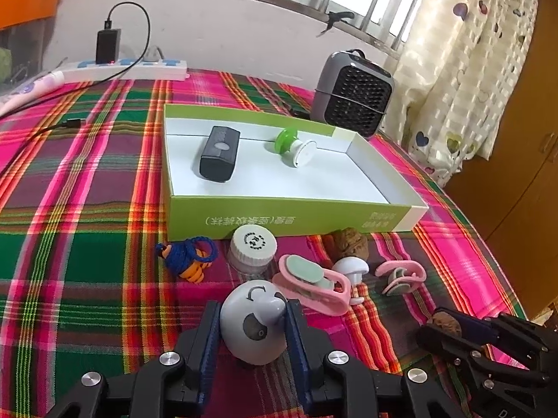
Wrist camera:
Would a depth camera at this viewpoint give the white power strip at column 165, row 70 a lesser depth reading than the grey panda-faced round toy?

no

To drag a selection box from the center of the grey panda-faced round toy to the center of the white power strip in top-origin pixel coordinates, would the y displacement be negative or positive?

negative

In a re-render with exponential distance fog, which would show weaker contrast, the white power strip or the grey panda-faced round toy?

the white power strip

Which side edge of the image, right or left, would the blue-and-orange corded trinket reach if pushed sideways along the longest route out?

right

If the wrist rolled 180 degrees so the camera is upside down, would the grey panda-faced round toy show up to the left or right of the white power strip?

left

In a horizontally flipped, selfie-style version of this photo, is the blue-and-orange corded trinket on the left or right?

right

